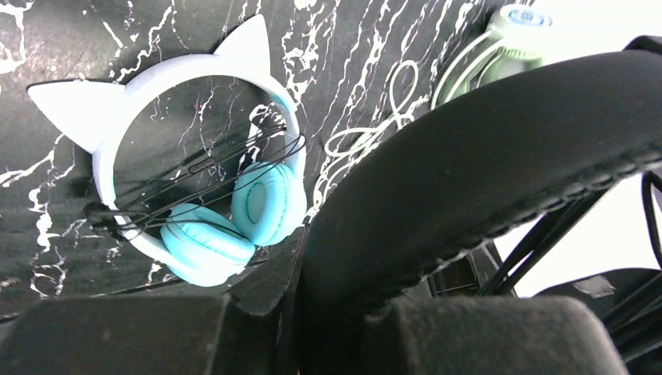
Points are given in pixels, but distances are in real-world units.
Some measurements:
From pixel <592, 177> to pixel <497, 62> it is 0.663 metres.
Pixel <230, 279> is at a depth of 0.451 metres.
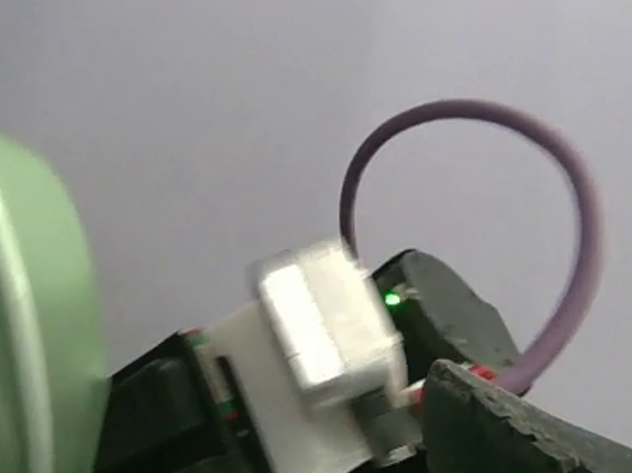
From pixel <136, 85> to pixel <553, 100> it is 0.369 metres.
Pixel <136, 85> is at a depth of 0.705 metres.
